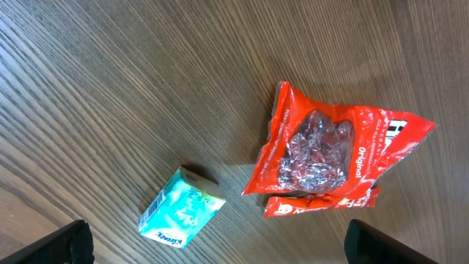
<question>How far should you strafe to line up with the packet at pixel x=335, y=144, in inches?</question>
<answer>Probably 4.1 in to the right.</answer>
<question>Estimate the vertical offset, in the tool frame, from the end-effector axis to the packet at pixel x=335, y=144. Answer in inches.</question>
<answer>Shift 1.2 in down.</answer>
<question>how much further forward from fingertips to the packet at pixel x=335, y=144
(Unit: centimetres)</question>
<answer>Looks like 13.2 cm.</answer>
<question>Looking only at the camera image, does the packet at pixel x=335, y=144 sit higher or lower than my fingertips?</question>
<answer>In the camera image, the packet at pixel x=335, y=144 appears higher than the fingertips.</answer>
